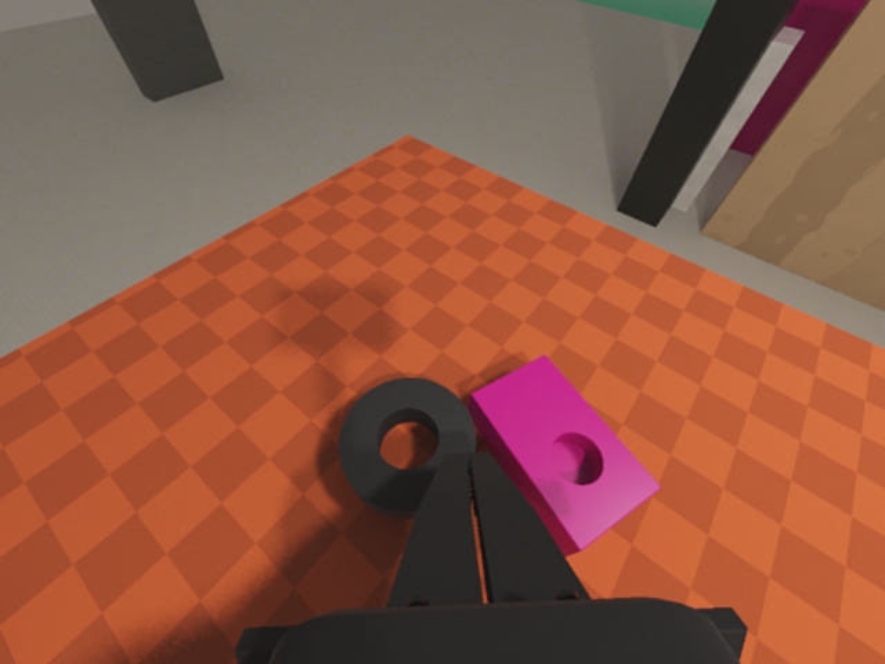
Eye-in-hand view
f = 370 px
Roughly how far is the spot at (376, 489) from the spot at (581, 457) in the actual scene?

11 centimeters

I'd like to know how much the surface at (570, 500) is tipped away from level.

0 deg

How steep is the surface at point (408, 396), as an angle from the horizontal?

0 deg

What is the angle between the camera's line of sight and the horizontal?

54 deg

